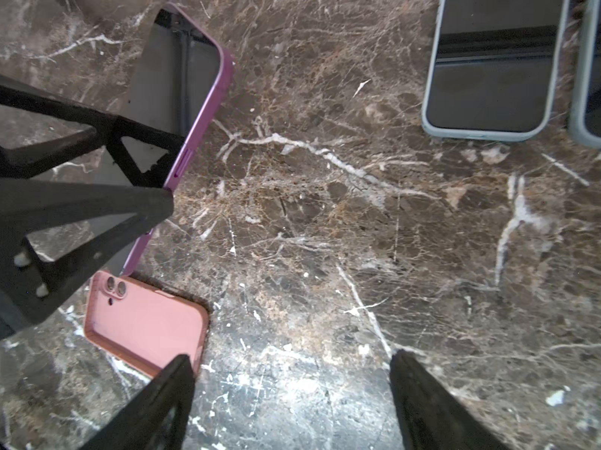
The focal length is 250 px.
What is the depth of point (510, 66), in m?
0.168
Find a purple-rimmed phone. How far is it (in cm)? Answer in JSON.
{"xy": [184, 69], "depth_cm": 13.3}
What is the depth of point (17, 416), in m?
0.312
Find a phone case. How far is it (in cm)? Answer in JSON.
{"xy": [141, 322], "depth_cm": 25.9}
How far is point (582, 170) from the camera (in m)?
0.159
